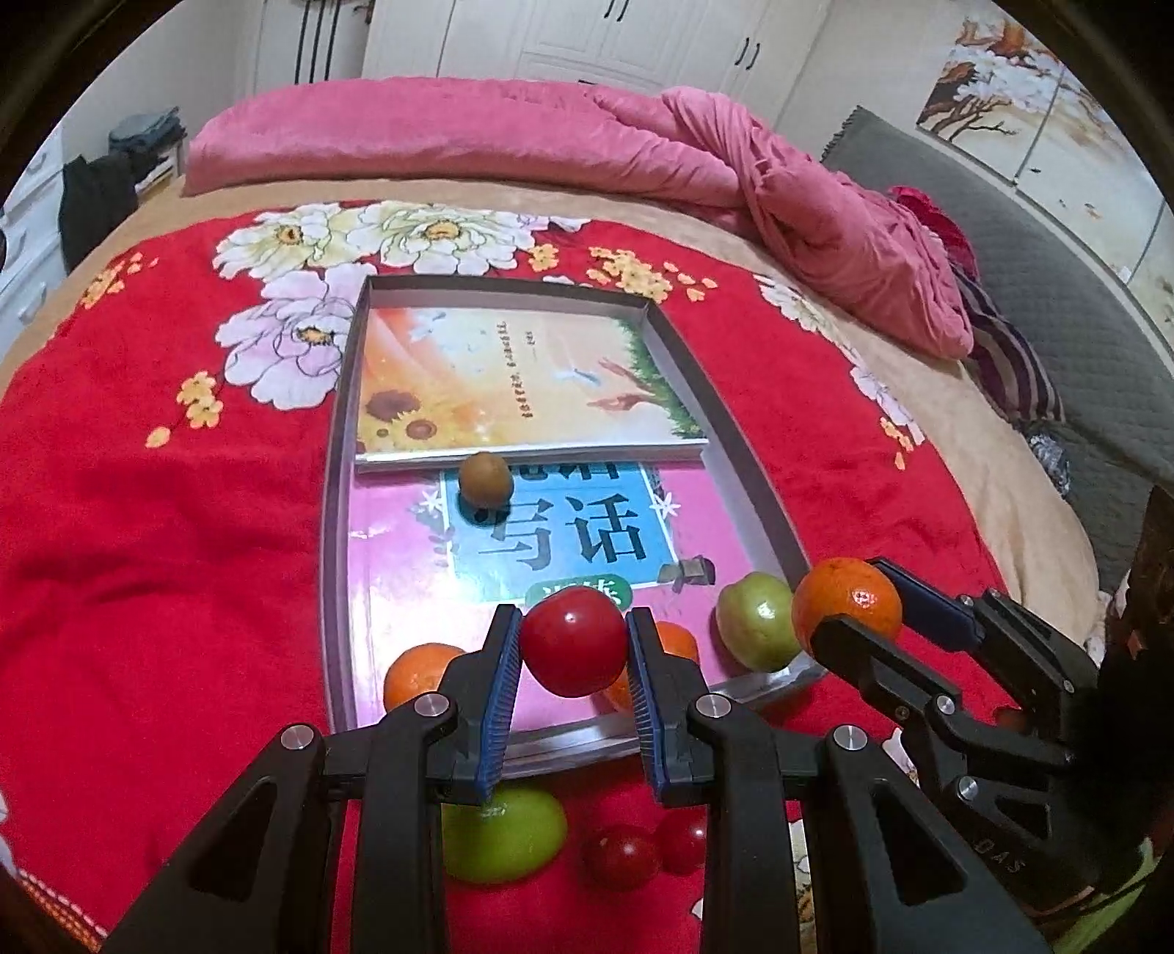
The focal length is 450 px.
1. Is the red tomato at pixel (574, 641) less than 6cm in width? True or false?
true
2. Which is it in the photo: is the green fruit at pixel (756, 628) to the left or to the right of the grey tray at pixel (334, 514)?
right
3. Is the green fruit at pixel (756, 628) found to the left or right of the small brown fruit at pixel (485, 478) in this wrist-cam image?
right
4. I need the red tomato at pixel (574, 641) at the grey tray at pixel (334, 514). Do I move it left or right in the picture?
left
5. To land on the green fruit at pixel (756, 628), should the small brown fruit at pixel (485, 478) move up or down on screen?
down
6. If the gripper picked up the grey tray at pixel (334, 514), would it bring it closer to the camera or farther from the camera to place it at the red tomato at pixel (574, 641)?
closer
